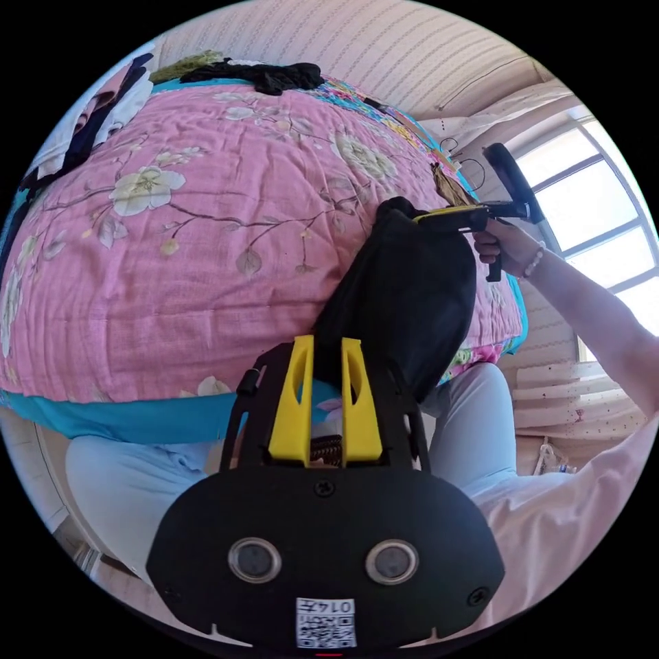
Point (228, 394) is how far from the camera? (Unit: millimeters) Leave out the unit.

150

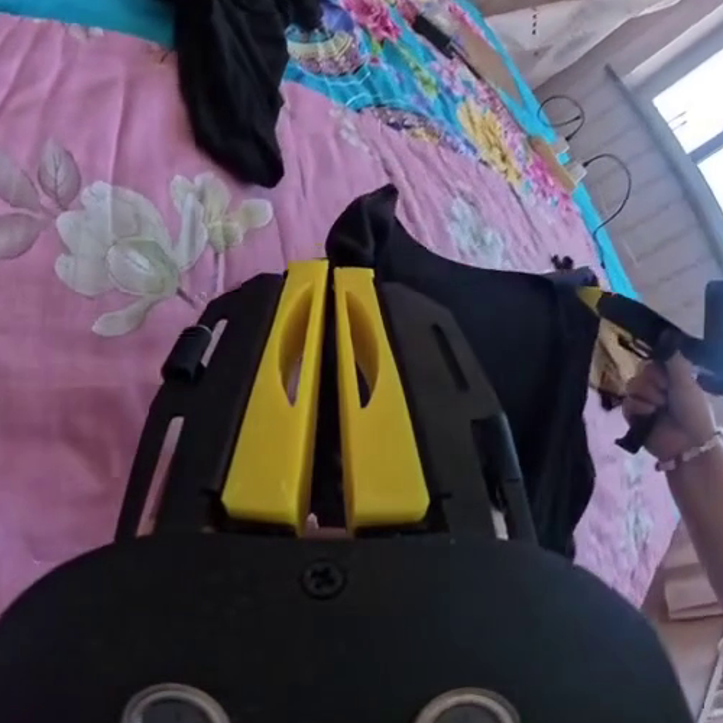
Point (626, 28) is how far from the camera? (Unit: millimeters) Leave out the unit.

1242

